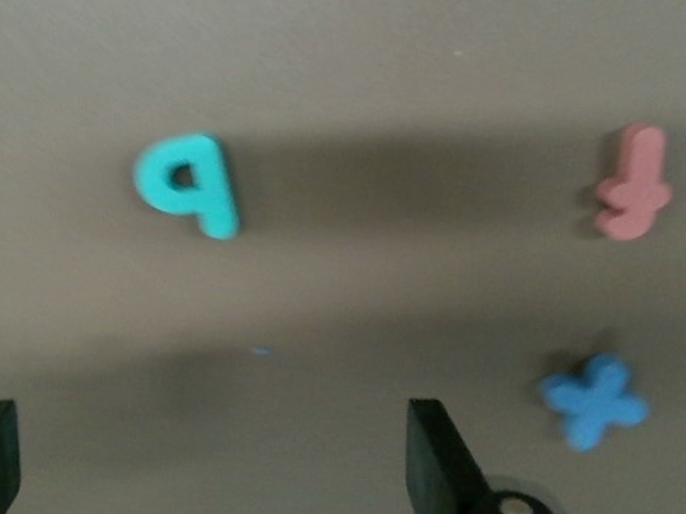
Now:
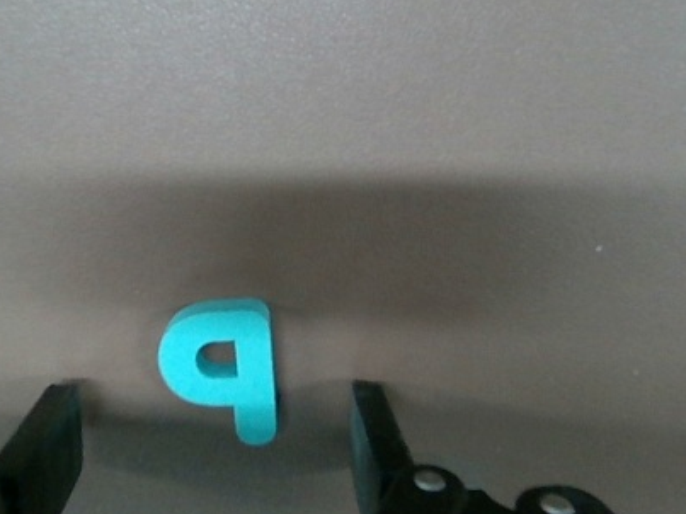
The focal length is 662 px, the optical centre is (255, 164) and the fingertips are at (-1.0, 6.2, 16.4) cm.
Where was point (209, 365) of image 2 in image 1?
[176, 182]
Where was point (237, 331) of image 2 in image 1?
[196, 155]
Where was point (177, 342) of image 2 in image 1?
[149, 168]
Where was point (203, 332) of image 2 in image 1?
[169, 158]
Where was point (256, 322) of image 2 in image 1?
[209, 148]
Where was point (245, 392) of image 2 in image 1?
[208, 201]
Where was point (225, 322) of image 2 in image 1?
[185, 149]
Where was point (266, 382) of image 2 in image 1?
[224, 191]
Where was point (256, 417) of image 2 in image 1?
[219, 220]
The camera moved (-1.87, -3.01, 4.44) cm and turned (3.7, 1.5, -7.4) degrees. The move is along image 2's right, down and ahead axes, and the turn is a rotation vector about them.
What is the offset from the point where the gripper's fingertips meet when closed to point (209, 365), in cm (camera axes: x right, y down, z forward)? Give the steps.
Same point in image 1: (176, 182)
Lens distortion: small
Corrected for the turn = (176, 182) rotated by (-3.7, -1.5, 7.4) degrees = (154, 213)
Shift in y = 213 - 365 = -152 px
Pixels from centre = 213 - 164 = 49 px
Depth = (focal length * move down - pixels from centre * move ahead) / shift = (662 * (-3.01) - 49 * 4.44) / (-152) = (-1992.62 - 217.56) / (-152) = -2210.18 / (-152) = 14.5 cm
Right of the camera = (x - centre x) * depth / focal length = (209 - 255) * 14.5 / 662 = -1.0 cm
Down from the camera = (y - centre y) * depth / focal length = (365 - 164) * 14.5 / 662 = 4.4 cm
From the fingertips = (right, down, depth) - fingertips = (-1.0, 4.4, 14.5) - (-1.0, 6.2, 16.4) = (0.0, -1.8, -1.9) cm
Is that point where the fingertips would close? no
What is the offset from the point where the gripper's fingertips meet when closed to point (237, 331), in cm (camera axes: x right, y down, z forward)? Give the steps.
Same point in image 1: (196, 155)
Lens distortion: small
Corrected for the turn = (196, 155) rotated by (-3.7, -1.5, 7.4) degrees = (177, 189)
Shift in y = 189 - 331 = -142 px
Pixels from centre = 189 - 164 = 25 px
Depth = (focal length * move down - pixels from centre * move ahead) / shift = (662 * (-3.01) - 25 * 4.44) / (-142) = (-1992.62 - 111) / (-142) = -2103.62 / (-142) = 14.8 cm
Right of the camera = (x - centre x) * depth / focal length = (237 - 255) * 14.8 / 662 = -0.4 cm
Down from the camera = (y - centre y) * depth / focal length = (331 - 164) * 14.8 / 662 = 3.7 cm
From the fingertips = (right, down, depth) - fingertips = (-0.4, 3.7, 14.8) - (-1.0, 6.2, 16.4) = (0.6, -2.5, -1.6) cm
Is that point where the fingertips would close? no
